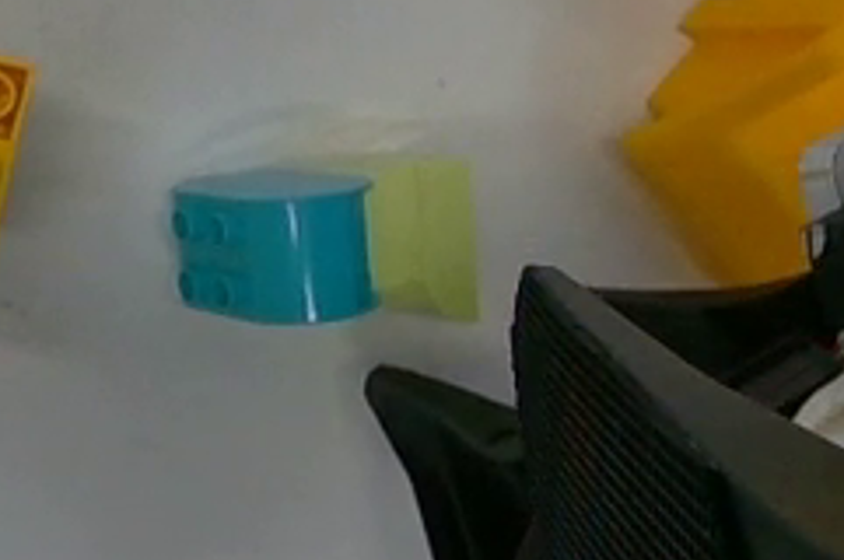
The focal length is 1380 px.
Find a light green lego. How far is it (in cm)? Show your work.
Pixel: (425, 197)
Edges: (395, 154), (406, 308)
Apparent size = sqrt((406 - 395)^2 + (308 - 154)^2) = 154 px
Actual size: about 4.2 cm
Depth = focal length * actual size / apparent size = 1380 * 4.2 / 154 = 37.6 cm
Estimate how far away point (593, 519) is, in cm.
11.8
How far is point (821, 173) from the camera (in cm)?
24.5
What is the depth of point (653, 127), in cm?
40.4
